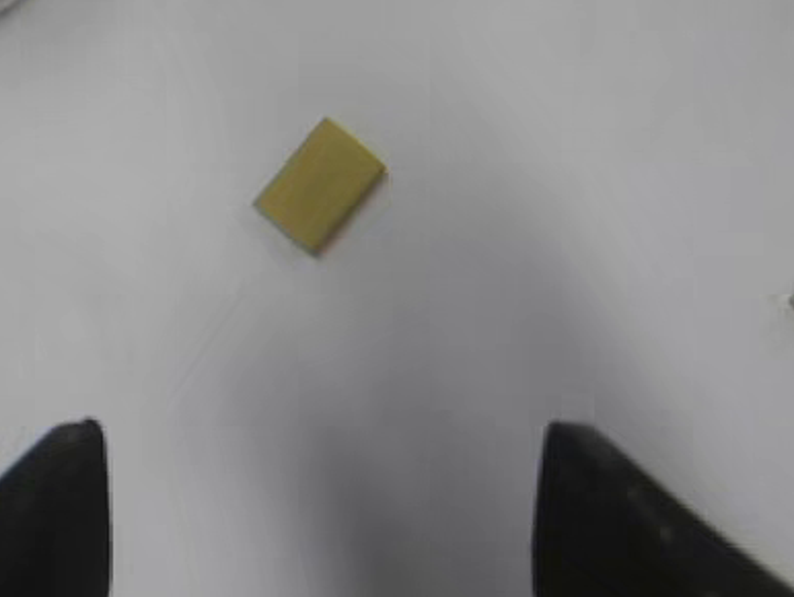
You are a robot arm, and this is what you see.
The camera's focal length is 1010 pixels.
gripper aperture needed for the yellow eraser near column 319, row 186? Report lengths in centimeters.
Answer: roughly 3.2 cm
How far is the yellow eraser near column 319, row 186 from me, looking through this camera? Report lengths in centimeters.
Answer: roughly 26.8 cm
